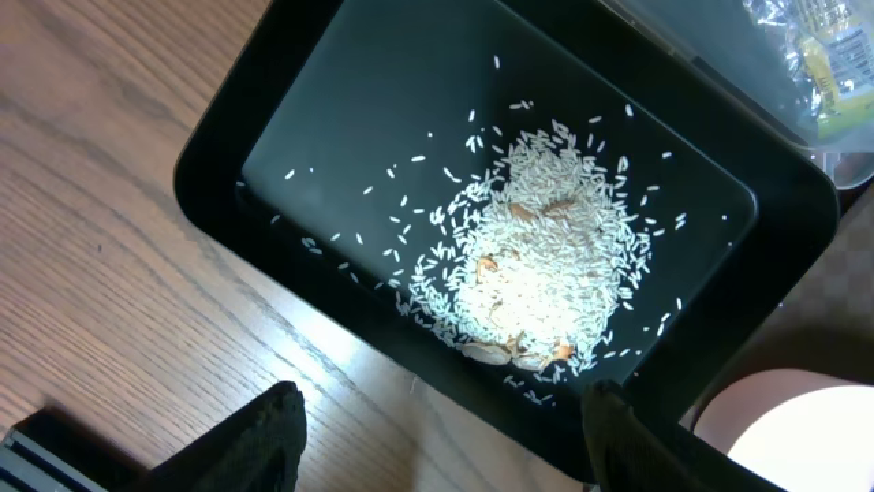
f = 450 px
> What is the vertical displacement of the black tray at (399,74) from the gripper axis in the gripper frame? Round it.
up 5 centimetres
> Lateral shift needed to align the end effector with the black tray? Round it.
left 2 centimetres
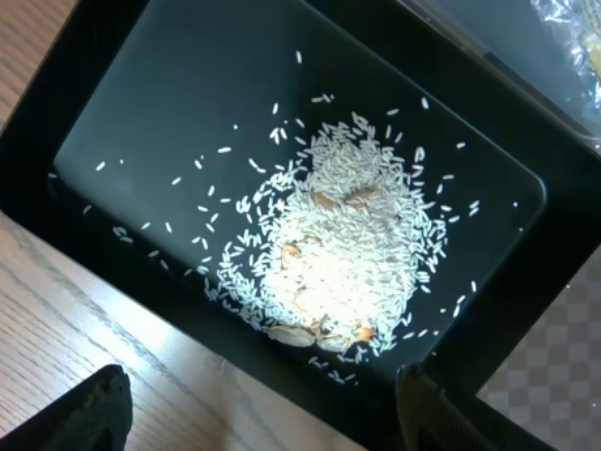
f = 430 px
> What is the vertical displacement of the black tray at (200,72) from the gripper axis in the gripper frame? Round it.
up 5 centimetres
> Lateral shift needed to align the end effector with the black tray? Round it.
left 3 centimetres
